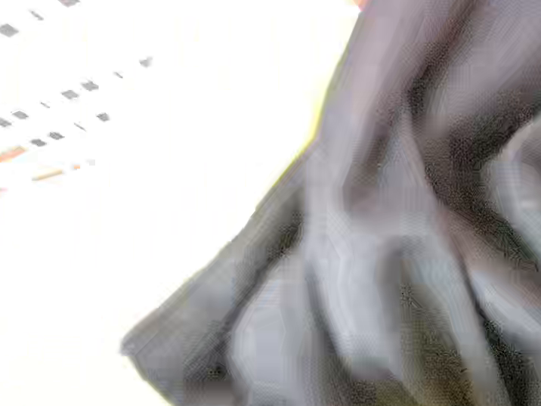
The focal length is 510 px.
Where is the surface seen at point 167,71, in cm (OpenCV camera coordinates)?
(-8.0, -10.6, 54.2)

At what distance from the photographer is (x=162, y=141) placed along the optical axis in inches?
25.35

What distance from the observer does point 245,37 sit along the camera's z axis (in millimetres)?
474

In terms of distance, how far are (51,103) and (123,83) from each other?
3.81 inches

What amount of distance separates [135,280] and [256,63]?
21.1cm

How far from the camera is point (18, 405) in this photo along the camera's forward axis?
0.550 metres

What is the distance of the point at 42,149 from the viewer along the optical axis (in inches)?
28.08

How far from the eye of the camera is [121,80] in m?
0.568

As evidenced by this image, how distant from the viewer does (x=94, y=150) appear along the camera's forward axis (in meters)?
0.695

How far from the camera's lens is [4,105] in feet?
2.133

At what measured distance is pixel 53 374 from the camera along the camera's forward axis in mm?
539

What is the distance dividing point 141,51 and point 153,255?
164mm

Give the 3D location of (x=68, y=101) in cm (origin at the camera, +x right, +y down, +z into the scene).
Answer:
(-18.0, -8.6, 62.2)

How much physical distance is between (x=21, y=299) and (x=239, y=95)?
306 millimetres

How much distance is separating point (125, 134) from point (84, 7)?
0.170m

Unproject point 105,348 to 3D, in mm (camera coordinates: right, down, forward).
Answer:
(-134, 122, 507)

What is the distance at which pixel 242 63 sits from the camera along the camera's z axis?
50.2cm
